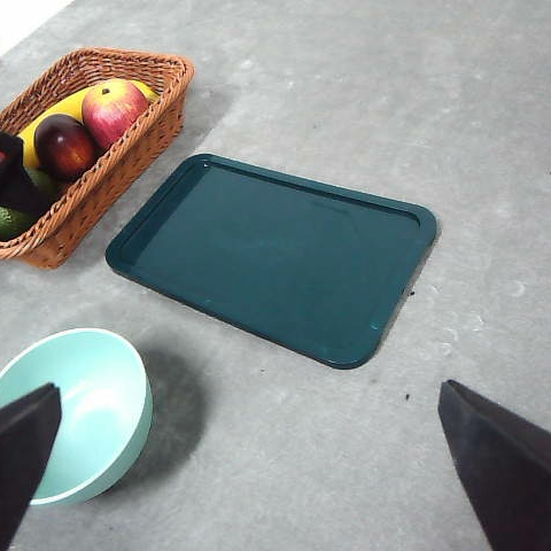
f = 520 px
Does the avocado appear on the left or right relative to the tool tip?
left
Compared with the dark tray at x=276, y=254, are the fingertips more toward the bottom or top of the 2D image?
bottom
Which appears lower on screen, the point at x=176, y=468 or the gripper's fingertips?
the point at x=176, y=468
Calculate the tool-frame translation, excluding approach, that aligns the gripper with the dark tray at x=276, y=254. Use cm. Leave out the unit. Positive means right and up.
+2.2, -7.4
